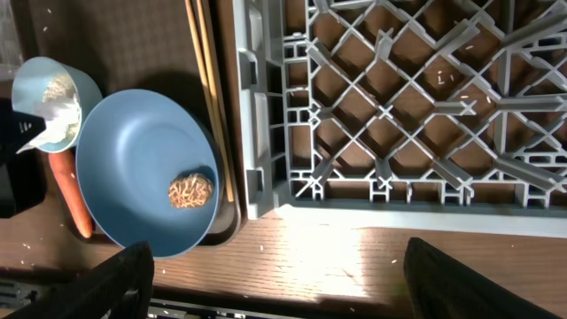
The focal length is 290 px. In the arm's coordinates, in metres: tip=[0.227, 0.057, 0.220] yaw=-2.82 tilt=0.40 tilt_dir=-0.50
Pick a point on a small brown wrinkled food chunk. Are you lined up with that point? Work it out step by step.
Small brown wrinkled food chunk: at (191, 189)
Spot straight below the gripper: (339, 161)
Offset right in the image ≈ -0.171 m
Offset up in the image ≈ -0.038 m
Image right, in the arm's axes = (cos(yaw), sin(yaw)) = (cos(-2.82), sin(-2.82)) = (-0.949, -0.316)
Image up, in the arm's axes = (-sin(yaw), cos(yaw)) = (0.316, -0.949)
Move = offset right × image right + offset up × image up = -0.171 × (-0.949, -0.316) + (-0.038) × (0.316, -0.949) = (0.150, 0.090) m
Goal = tip + move = (0.227, 0.057) + (0.150, 0.090) = (0.377, 0.147) m
Length of the move = √(0.150² + 0.090²) = 0.175 m
Lined up (within 0.02 m)? 0.175 ≥ 0.02, so no
